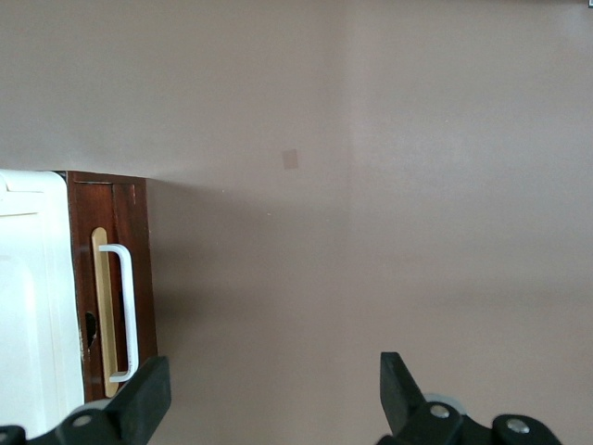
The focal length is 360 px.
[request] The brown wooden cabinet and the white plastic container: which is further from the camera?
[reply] The brown wooden cabinet
